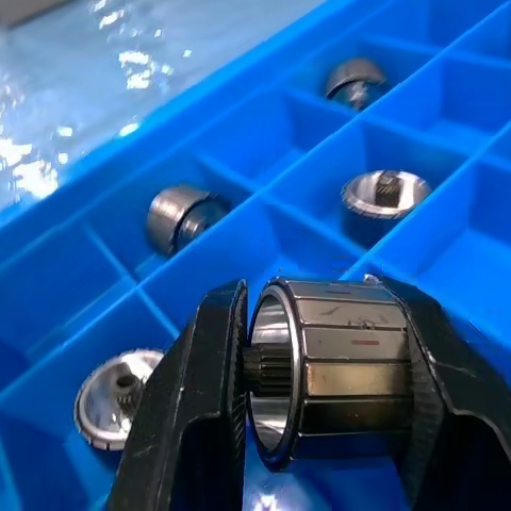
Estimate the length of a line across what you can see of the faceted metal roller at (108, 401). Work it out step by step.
Real size ≈ 2.8 cm
Edge pixels: (91, 443), (130, 352)
Apparent size = √((130 - 91)² + (443 - 352)²) = 99 px
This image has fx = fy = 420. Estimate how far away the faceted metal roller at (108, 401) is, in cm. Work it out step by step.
Depth = focal length · real size / apparent size = 420 · 2.8 / 99 = 11.9 cm
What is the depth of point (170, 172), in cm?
17.0
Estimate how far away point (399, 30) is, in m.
0.22
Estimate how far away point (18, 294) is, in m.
0.15
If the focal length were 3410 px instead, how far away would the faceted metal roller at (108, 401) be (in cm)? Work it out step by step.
Depth = focal length · real size / apparent size = 3410 · 2.8 / 99 = 96.4 cm
